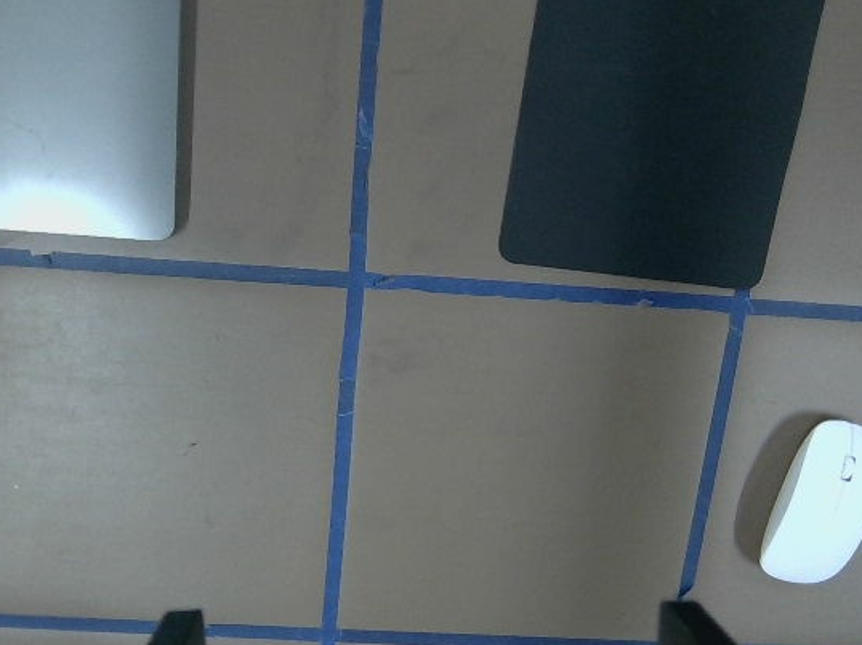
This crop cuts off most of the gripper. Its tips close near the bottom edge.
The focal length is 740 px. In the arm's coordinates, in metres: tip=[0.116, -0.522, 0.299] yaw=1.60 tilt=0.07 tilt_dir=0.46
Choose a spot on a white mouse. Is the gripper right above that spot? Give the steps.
White mouse: pixel (822, 514)
Going straight down, the gripper lands at: (377, 370)
Error right in the image ~ 0.287 m
Error up in the image ~ -0.101 m
Image right, in the arm's axes = (cos(yaw), sin(yaw)) = (cos(1.60), sin(1.60)) = (-0.029, 1.000)
Image up, in the arm's axes = (-sin(yaw), cos(yaw)) = (-1.000, -0.029)
Move = error right * image right + error up * image up = 0.287 * (-0.029, 1.000) + (-0.101) * (-1.000, -0.029) = (0.093, 0.290) m
New position = tip + move = (0.116, -0.522) + (0.093, 0.290) = (0.209, -0.232) m
Length of the move = sqrt(0.093**2 + 0.290**2) = 0.305 m
Lined up (within 0.02 m)? 0.305 >= 0.02, so no
